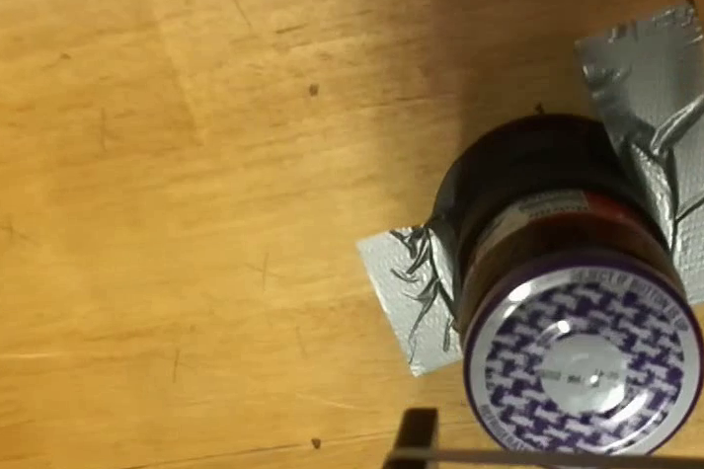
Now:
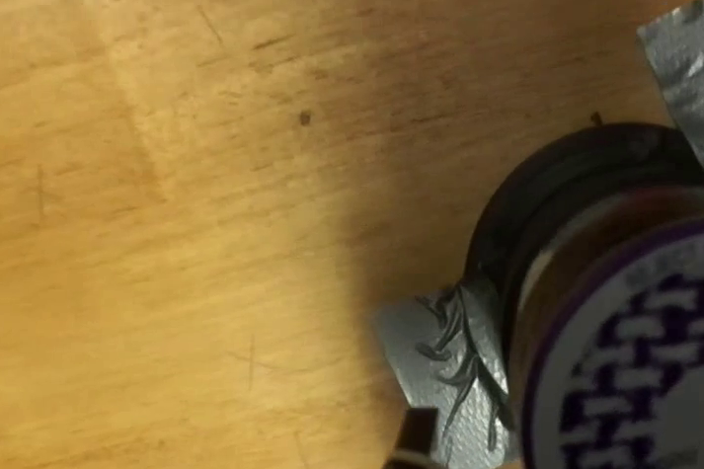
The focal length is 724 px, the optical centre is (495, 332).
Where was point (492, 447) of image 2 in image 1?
[446, 348]
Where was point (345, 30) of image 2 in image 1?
[347, 24]
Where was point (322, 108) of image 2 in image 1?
[327, 83]
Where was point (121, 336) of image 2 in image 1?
[164, 245]
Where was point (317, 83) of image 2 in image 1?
[323, 64]
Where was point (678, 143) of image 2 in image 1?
[600, 134]
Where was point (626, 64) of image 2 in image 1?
[564, 68]
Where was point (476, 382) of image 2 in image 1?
[436, 299]
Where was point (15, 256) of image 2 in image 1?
[81, 178]
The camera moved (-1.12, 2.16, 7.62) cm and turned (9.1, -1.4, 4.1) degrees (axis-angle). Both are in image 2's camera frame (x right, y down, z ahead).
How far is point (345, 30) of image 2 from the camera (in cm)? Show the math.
Same point in image 1: (347, 24)
Lens distortion: small
Without the rotation = (347, 24) rotated by (-9.1, 1.4, -4.1) degrees = (356, 163)
Parallax in y = 163 − 30 = 133 px
Pixels from centre = 163 − 332 = -169 px
Depth = (focal length × move down − pixels from centre × move ahead) / parallax = (724 × 2.16 − (-169) × 7.62) / 133 = (1563.84 − (-1287.78)) / 133 = 2851.62 / 133 = 21.4 cm
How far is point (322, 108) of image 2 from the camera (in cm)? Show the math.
Same point in image 1: (327, 83)
Lens distortion: small
Without the rotation = (327, 83) rotated by (-9.1, 1.4, -4.1) degrees = (339, 218)
Parallax in y = 218 − 108 = 110 px
Pixels from centre = 218 − 332 = -114 px
Depth = (focal length × move down − pixels from centre × move ahead) / parallax = (724 × 2.16 − (-114) × 7.62) / 110 = (1563.84 − (-868.68)) / 110 = 2432.52 / 110 = 22.1 cm
